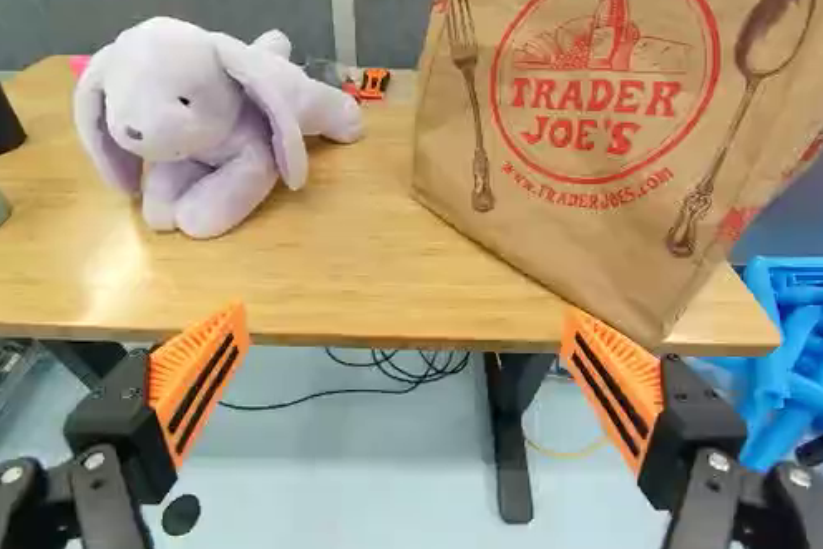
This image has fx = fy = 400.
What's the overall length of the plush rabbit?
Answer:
26.8 cm
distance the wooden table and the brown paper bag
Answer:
31.0 cm
